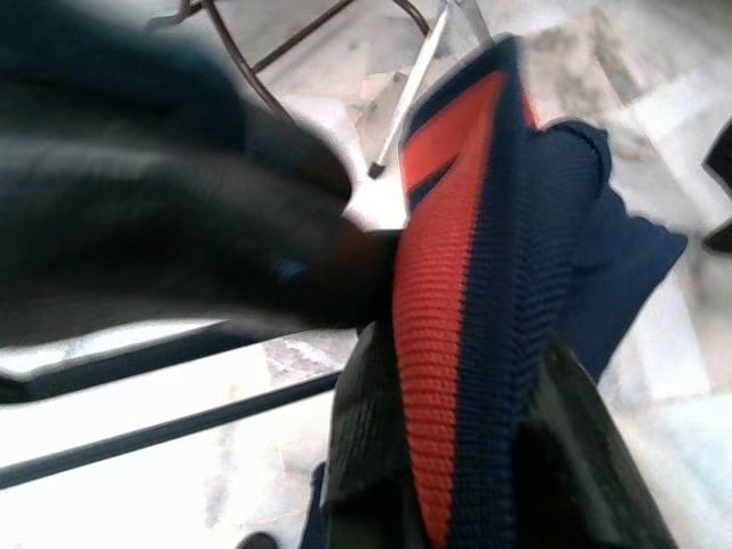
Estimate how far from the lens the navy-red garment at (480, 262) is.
approx. 2.3 inches

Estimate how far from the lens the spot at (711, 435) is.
approx. 28.7 inches

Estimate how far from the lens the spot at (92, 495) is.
approx. 27.6 inches

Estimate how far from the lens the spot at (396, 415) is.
approx. 2.3 inches

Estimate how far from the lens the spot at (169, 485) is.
approx. 27.7 inches

